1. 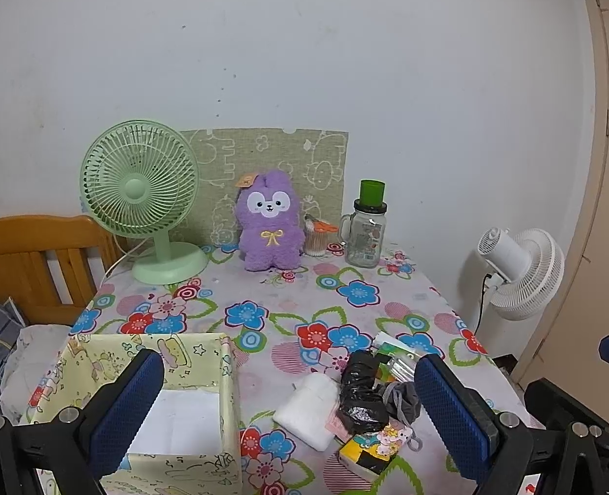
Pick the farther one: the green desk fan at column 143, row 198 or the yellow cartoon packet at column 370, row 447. the green desk fan
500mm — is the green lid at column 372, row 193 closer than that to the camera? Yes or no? no
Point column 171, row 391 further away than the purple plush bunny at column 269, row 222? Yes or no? no
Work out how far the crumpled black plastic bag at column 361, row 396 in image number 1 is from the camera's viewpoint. roughly 289mm
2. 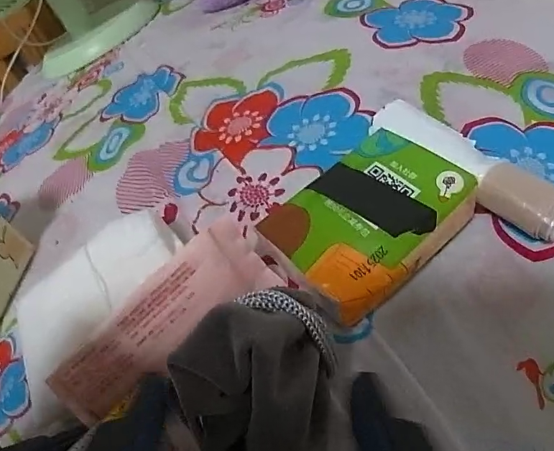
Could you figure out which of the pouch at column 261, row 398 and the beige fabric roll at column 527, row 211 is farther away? the beige fabric roll
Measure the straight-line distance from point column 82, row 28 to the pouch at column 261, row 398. roughly 541mm
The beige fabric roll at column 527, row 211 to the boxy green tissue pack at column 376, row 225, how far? roughly 59mm
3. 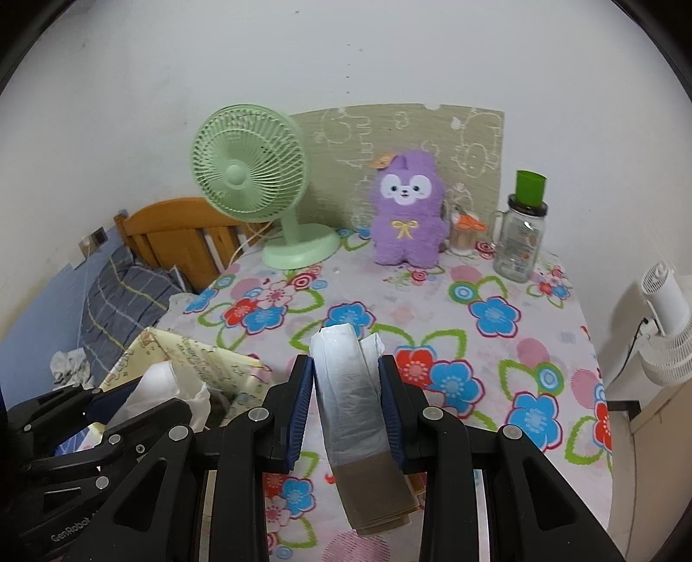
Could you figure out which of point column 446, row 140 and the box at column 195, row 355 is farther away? point column 446, row 140
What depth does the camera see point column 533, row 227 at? roughly 330mm
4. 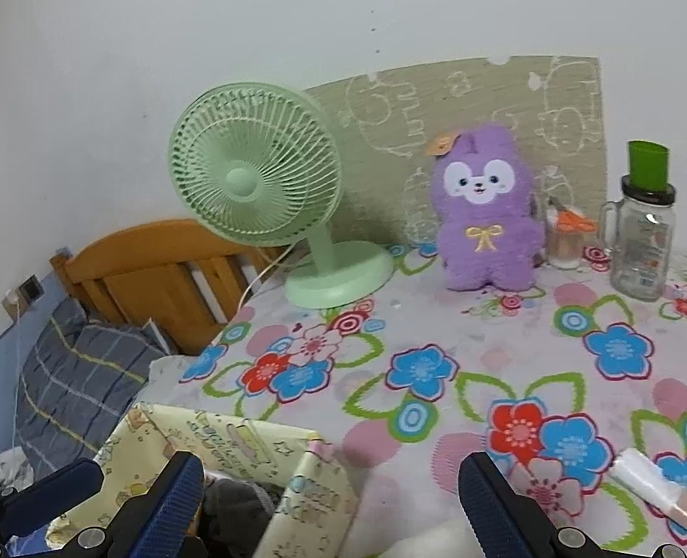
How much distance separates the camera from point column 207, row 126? roughly 396mm
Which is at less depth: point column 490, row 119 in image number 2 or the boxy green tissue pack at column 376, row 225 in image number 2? the boxy green tissue pack at column 376, row 225 in image number 2
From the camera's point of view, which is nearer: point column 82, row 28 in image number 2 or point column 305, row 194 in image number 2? point column 305, row 194 in image number 2
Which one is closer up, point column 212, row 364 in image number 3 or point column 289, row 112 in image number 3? point column 212, row 364 in image number 3
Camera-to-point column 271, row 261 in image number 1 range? roughly 625mm
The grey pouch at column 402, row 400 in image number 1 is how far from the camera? roughly 290mm
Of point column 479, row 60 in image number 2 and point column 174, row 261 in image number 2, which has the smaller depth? point column 174, row 261 in image number 2
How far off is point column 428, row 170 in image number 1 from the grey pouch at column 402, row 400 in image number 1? roughly 632mm
